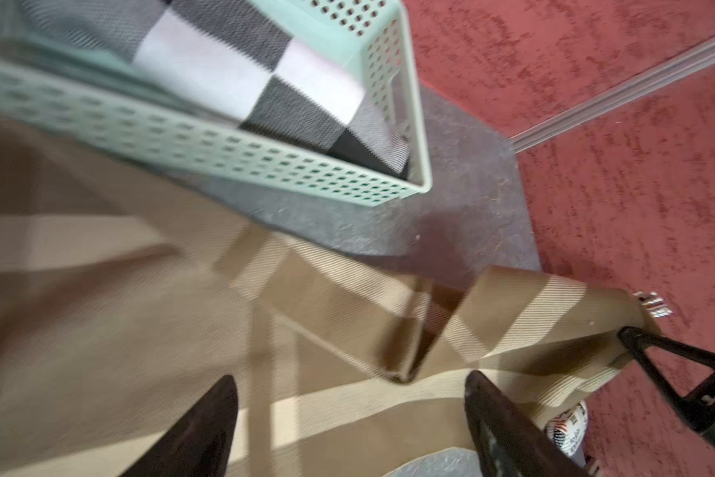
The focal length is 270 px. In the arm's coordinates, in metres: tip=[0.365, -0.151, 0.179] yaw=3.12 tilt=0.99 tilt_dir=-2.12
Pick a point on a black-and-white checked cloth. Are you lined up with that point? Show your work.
Black-and-white checked cloth: pixel (196, 37)
Going straight down, the gripper lands at: (226, 357)
Error right in the picture ~ -0.068 m
Error up in the picture ~ 0.205 m
Picture right, in the arm's axes = (cos(yaw), sin(yaw)) = (cos(3.12), sin(3.12)) = (-1.000, 0.022)
Picture up, in the arm's axes = (-sin(yaw), cos(yaw)) = (-0.022, -1.000)
Move = error right * picture right + error up * picture up = -0.068 * (-1.000, 0.022) + 0.205 * (-0.022, -1.000) = (0.063, -0.206) m
Target = tip + move = (0.365, -0.151) + (0.063, -0.206) = (0.428, -0.357) m
Distance to move = sqrt(0.063**2 + (-0.206)**2) = 0.215 m
Lined up (within 0.02 m)? 0.215 >= 0.02, so no
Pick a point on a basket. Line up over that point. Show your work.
Basket: pixel (74, 92)
Going straight down, the gripper lands at: (226, 357)
Error right in the picture ~ -0.113 m
Error up in the picture ~ 0.129 m
Picture right, in the arm's axes = (cos(yaw), sin(yaw)) = (cos(3.12), sin(3.12)) = (-1.000, 0.022)
Picture up, in the arm's axes = (-sin(yaw), cos(yaw)) = (-0.022, -1.000)
Move = error right * picture right + error up * picture up = -0.113 * (-1.000, 0.022) + 0.129 * (-0.022, -1.000) = (0.110, -0.131) m
Target = tip + move = (0.365, -0.151) + (0.110, -0.131) = (0.475, -0.282) m
Distance to move = sqrt(0.110**2 + (-0.131)**2) = 0.171 m
Lined up before moving (within 0.02 m)? 0.171 >= 0.02, so no
